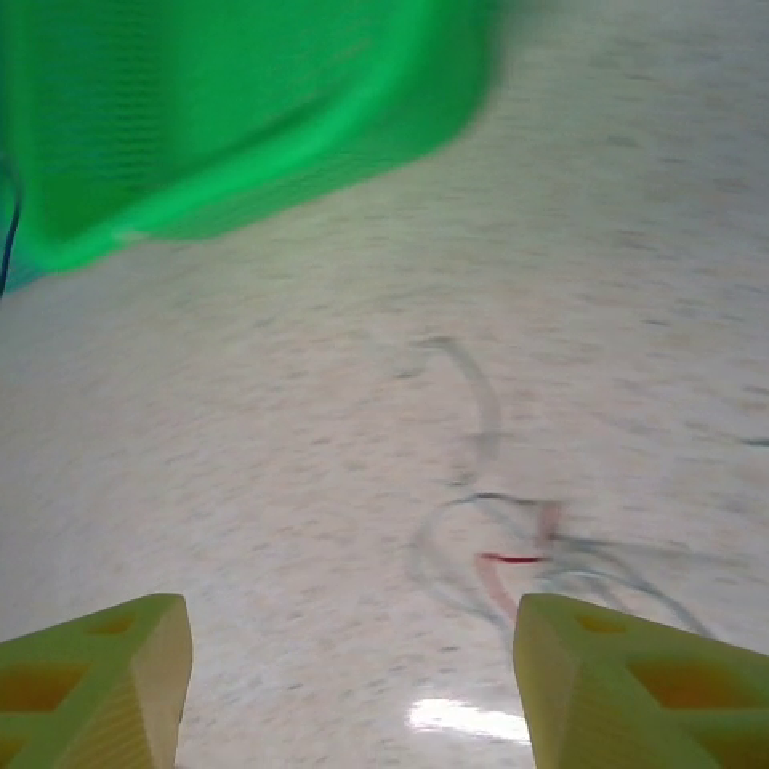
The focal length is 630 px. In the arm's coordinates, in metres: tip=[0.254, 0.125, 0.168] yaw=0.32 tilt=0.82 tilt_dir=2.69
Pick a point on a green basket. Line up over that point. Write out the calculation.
Green basket: pixel (167, 119)
Where the gripper would land: (631, 514)
Gap right in the picture ≈ -0.244 m
Gap up in the picture ≈ 0.220 m
Picture right, in the arm's axes = (cos(yaw), sin(yaw)) = (cos(0.32), sin(0.32)) = (0.949, 0.315)
Picture up, in the arm's axes = (-sin(yaw), cos(yaw)) = (-0.315, 0.949)
Move = gap right · picture right + gap up · picture up = -0.244 · (0.949, 0.315) + 0.220 · (-0.315, 0.949) = (-0.301, 0.132) m
Goal = tip + move = (0.254, 0.125) + (-0.301, 0.132) = (-0.047, 0.257) m
Length of the move = √((-0.301)² + 0.132²) = 0.329 m
Lined up before the move (within 0.02 m)? 0.329 ≥ 0.02, so no
